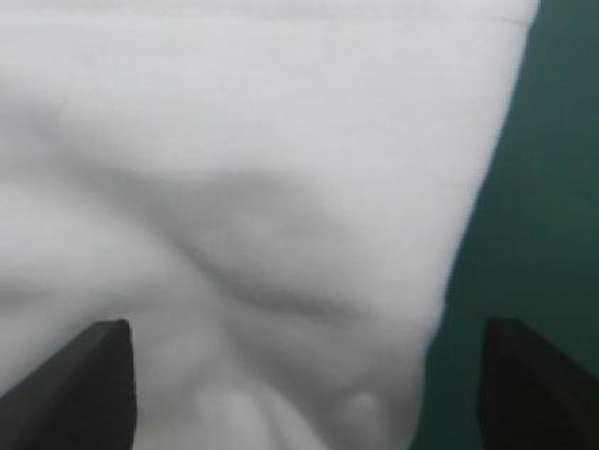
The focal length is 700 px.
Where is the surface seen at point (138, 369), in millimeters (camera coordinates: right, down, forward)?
(-33, 30, 147)

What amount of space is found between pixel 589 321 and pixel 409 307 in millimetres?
48

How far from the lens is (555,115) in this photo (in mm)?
154

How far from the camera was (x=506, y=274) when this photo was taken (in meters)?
0.163

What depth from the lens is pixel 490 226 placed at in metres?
0.160

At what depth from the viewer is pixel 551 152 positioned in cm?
15.7

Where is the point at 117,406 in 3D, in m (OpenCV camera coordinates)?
(-0.029, 0.029, 0.113)

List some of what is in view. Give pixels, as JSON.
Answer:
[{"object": "T-shirt", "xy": [183, 162]}]

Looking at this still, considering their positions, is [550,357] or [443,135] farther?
[443,135]

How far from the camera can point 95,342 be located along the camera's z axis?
108 millimetres

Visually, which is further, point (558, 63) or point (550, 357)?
point (558, 63)

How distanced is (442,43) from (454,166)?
0.026 m

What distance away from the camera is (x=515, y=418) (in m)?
0.106

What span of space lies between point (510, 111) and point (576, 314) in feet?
0.165

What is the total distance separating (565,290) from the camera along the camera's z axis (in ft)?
0.538

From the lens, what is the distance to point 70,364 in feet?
0.333

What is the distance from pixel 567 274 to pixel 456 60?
2.30 inches
